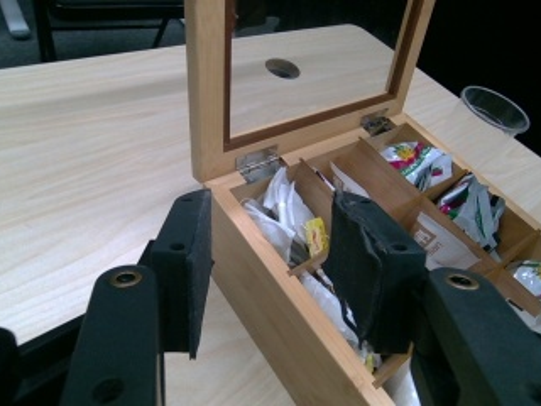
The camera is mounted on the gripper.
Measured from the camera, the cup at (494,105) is 40 cm away.
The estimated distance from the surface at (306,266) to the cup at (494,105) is 31 cm.
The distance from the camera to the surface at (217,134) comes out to 23 cm.
